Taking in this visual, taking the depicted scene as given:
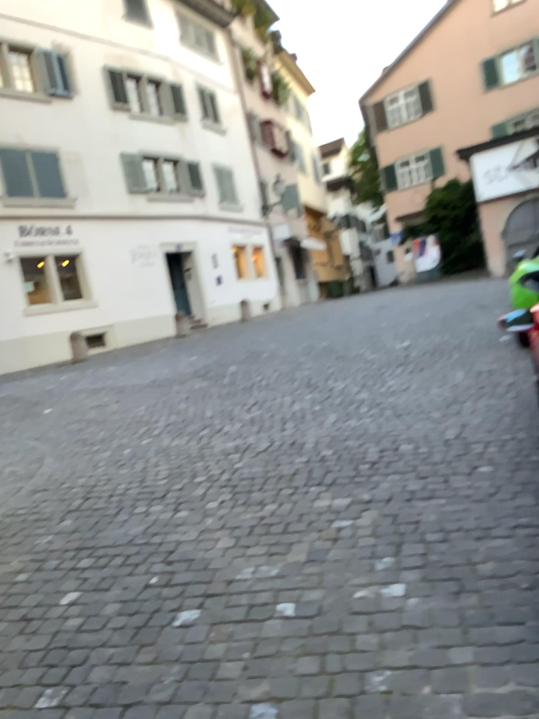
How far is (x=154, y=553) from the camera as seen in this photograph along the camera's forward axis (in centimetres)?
314

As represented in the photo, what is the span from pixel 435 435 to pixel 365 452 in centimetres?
51

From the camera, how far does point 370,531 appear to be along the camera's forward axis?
2902 mm

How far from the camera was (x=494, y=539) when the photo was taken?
103 inches

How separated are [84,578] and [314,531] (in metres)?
1.20

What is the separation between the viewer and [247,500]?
3664mm

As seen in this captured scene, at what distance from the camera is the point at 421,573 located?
2439 millimetres

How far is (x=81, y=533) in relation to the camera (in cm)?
361

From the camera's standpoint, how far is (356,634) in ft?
6.97

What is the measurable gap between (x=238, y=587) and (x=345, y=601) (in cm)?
52

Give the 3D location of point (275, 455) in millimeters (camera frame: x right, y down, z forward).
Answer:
(52, 782, 4457)

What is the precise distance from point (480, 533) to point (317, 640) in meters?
0.97

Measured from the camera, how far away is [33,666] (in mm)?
2334

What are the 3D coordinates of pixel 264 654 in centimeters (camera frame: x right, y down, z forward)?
(-2, 109, 213)

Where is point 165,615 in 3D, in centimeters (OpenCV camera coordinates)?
(-44, 113, 252)

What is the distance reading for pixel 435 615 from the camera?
2154mm
